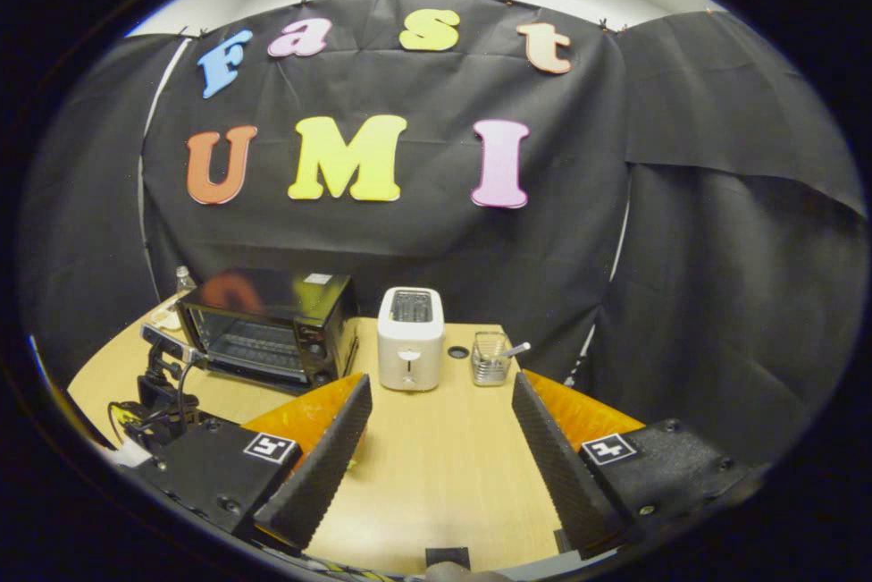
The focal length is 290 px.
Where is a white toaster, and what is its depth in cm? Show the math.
Position in the image: (409, 321)
Edge pixels: (378, 338), (443, 338)
Size in pixels = 443 - 378 = 65 px
Actual size ≈ 11.2 cm
Depth = focal length * actual size / size in pixels = 290 * 11.2 / 65 = 50.0 cm
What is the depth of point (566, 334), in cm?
94.3
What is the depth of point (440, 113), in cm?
73.9
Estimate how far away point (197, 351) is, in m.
0.422
